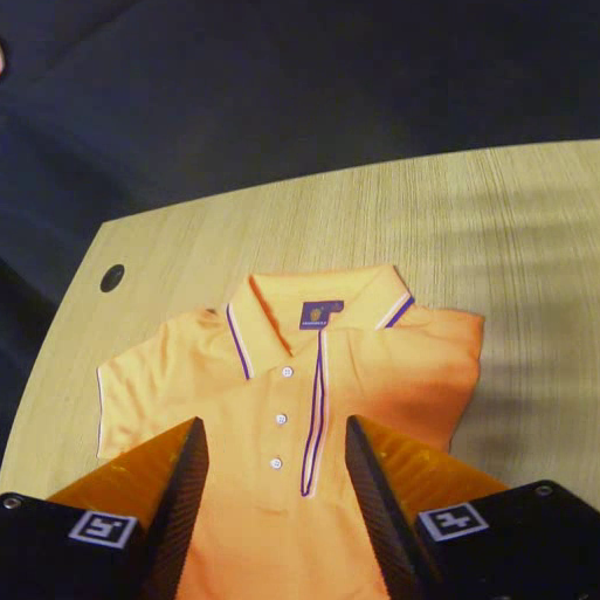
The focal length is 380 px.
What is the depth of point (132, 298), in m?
0.479
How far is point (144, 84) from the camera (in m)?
0.352
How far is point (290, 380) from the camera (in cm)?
27.4
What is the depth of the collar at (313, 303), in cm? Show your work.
Actual size ≈ 15.2 cm
Edges: (232, 333), (397, 273)
Size in the image = sqrt((397 - 232)^2 + (333 - 273)^2) = 176 px
Distance from the camera = focal length * actual size / size in the image = 380 * 15.2 / 176 = 32.8 cm
